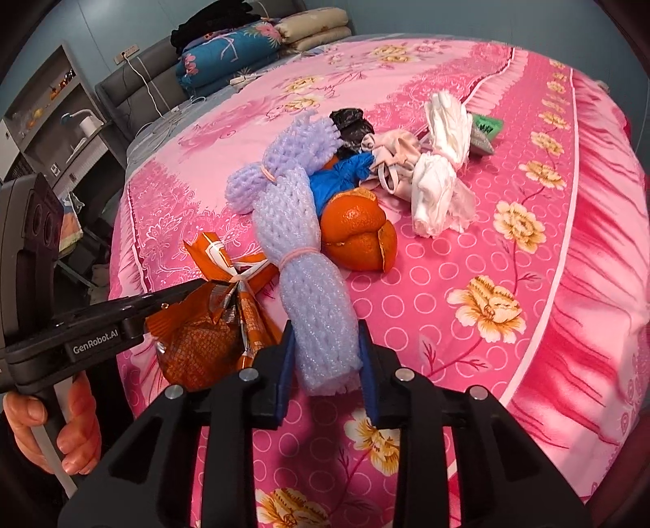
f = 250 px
1. At what distance from the camera does the orange peel near (357, 231) appear? Use centimetres. Round it. Write numbers in words.
fifteen centimetres
2. Give the depth of the blue bag near (337, 178) relative to the camera. Use centimetres. Round it. Write numbers in words.
nineteen centimetres
3. Depth of the pink bed cover near (467, 263) from the viewer? Use centimetres. Round it. Write numbers in words.
fifteen centimetres
4. Could you check if the point at (337, 448) is closer to the camera than 5 centimetres? True or false?
false
